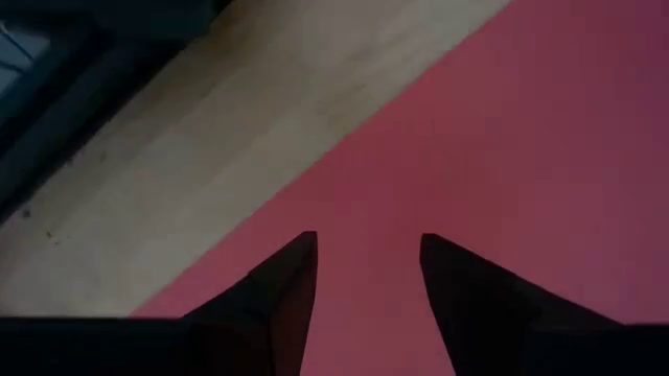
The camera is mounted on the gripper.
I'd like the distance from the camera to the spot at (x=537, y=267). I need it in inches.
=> 5.7 in
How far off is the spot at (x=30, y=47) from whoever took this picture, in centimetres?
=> 11.7 cm
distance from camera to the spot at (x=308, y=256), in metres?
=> 0.087 m
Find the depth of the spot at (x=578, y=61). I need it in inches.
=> 4.9 in
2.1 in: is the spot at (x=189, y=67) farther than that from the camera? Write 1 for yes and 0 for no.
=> 1
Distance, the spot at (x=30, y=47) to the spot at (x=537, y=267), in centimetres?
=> 21.1 cm
